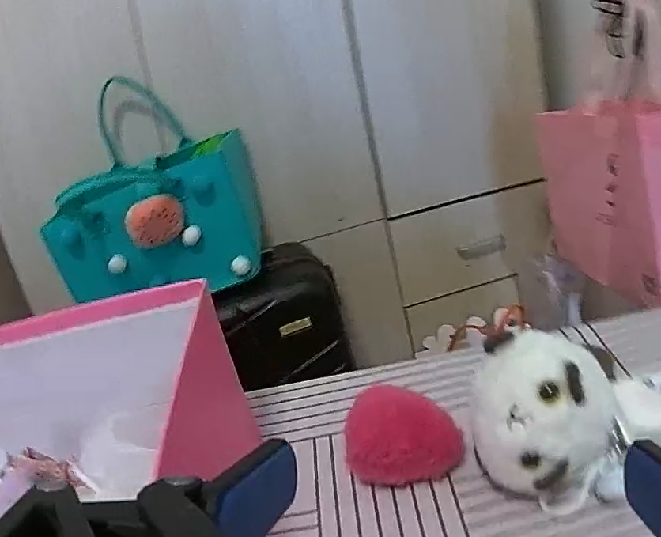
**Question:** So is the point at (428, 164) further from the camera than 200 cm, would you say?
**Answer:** Nope

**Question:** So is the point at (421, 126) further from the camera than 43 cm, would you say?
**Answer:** Yep

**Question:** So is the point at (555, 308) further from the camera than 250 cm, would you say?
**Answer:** Nope

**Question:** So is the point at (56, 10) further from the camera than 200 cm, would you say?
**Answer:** Nope

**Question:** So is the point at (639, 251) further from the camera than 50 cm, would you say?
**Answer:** Yep

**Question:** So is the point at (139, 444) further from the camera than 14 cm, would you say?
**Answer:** Yep

